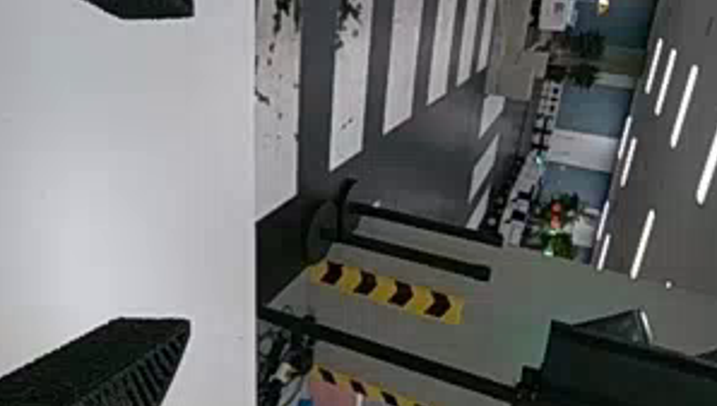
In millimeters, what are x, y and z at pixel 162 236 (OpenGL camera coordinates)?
(-187, -31, -513)

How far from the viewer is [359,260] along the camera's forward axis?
2.814 m

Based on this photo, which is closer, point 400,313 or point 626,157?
point 400,313

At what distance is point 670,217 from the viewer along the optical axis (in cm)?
693.3

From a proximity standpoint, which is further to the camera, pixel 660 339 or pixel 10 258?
pixel 660 339

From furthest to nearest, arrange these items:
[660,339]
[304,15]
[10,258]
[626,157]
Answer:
1. [626,157]
2. [660,339]
3. [304,15]
4. [10,258]

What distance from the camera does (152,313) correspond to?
53.0 centimetres

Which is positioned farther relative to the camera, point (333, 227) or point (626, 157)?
point (626, 157)

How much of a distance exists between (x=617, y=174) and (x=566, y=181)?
1836 mm

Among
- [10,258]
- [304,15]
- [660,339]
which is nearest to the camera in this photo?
[10,258]

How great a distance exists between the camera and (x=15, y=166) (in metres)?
0.365

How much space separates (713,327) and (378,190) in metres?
2.012

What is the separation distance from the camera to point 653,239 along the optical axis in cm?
759.4

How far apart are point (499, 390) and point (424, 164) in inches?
118.43

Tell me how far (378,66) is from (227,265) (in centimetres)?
251.2

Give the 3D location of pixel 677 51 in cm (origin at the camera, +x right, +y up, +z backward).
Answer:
(571.1, 271.3, -882.4)

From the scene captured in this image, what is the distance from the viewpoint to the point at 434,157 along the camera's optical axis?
473.4 centimetres

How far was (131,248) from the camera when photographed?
1.578 feet

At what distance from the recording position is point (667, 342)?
2.356 metres

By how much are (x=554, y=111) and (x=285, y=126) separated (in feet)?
45.712

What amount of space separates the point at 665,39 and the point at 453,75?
8358 millimetres

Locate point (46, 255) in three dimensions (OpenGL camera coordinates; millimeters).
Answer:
(-232, -39, -404)

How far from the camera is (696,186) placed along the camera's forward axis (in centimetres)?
598.8
